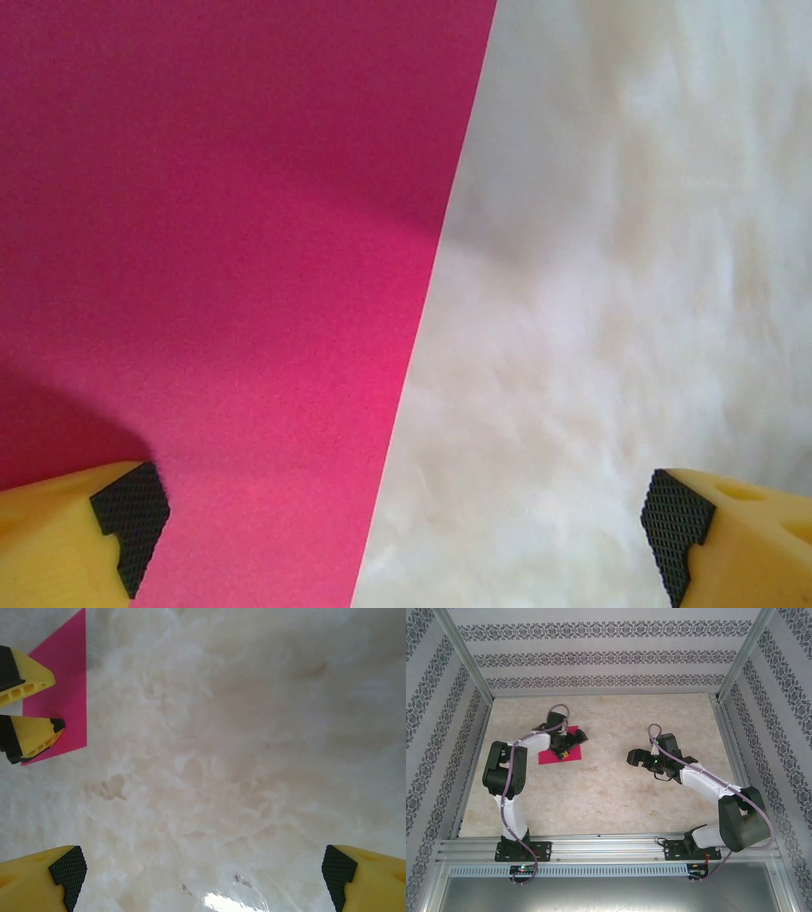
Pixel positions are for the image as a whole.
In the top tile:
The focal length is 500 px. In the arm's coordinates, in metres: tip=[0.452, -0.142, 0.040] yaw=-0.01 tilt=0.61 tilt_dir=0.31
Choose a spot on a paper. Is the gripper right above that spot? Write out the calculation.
Paper: at (216, 254)
Where the gripper would land: (344, 437)
Error right in the picture ≈ -0.024 m
Error up in the picture ≈ 0.044 m
Picture right, in the arm's axes = (cos(yaw), sin(yaw)) = (cos(-0.01), sin(-0.01)) = (1.000, -0.010)
Picture up, in the arm's axes = (-sin(yaw), cos(yaw)) = (0.010, 1.000)
Move = error right · picture right + error up · picture up = -0.024 · (1.000, -0.010) + 0.044 · (0.010, 1.000) = (-0.024, 0.044) m
Goal = tip + move = (0.452, -0.142) + (-0.024, 0.044) = (0.428, -0.098) m
Length of the move = √((-0.024)² + 0.044²) = 0.050 m
Lined up (within 0.02 m)? 0.050 ≥ 0.02, so no
